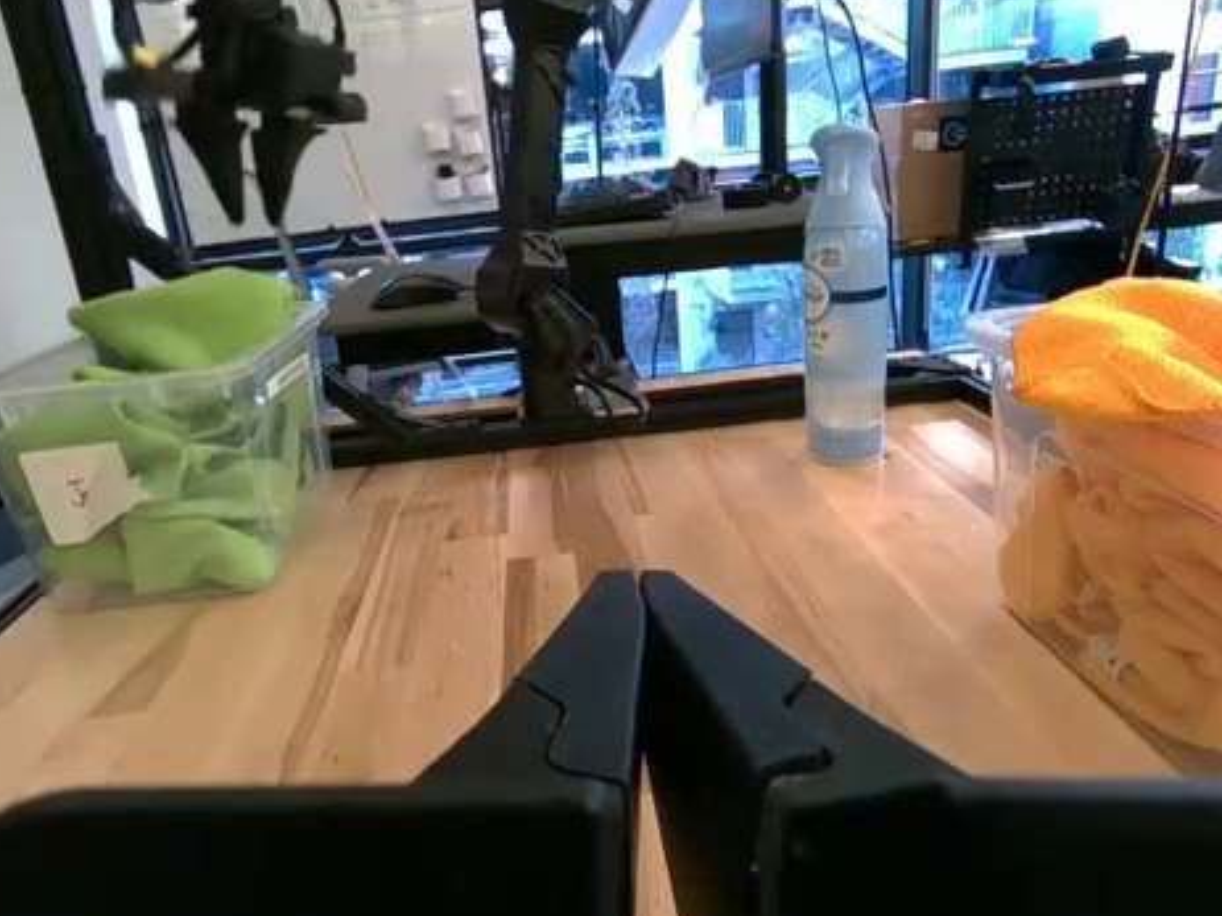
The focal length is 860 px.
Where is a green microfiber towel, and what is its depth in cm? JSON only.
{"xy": [183, 326], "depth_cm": 52.8}
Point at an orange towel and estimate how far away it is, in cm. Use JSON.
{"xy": [1138, 352], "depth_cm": 29.2}
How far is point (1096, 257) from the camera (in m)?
2.351
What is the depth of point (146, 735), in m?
0.413
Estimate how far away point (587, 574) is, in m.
0.528
